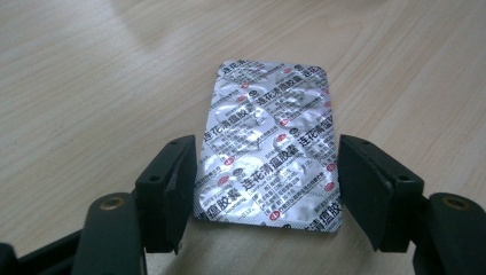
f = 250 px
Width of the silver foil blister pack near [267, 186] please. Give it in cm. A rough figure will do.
5 centimeters
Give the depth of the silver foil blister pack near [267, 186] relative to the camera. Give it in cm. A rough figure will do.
9 centimeters
